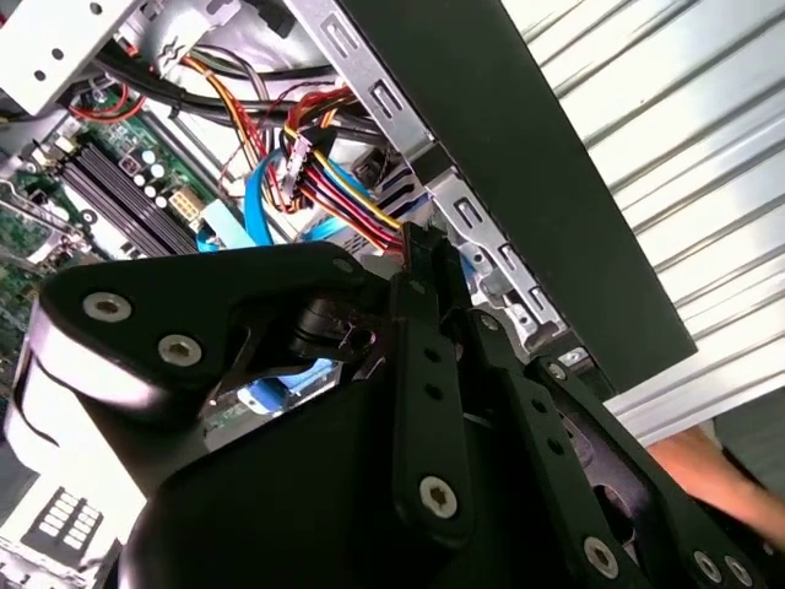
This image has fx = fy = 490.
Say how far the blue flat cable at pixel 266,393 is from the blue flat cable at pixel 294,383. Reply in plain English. Around 1.4 cm.
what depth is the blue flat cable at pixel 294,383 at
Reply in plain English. The camera is 22.5 cm from the blue flat cable at pixel 294,383.
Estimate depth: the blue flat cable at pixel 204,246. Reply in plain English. About 29.7 cm from the camera.
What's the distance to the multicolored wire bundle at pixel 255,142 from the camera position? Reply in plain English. It's roughly 25.1 cm from the lens.
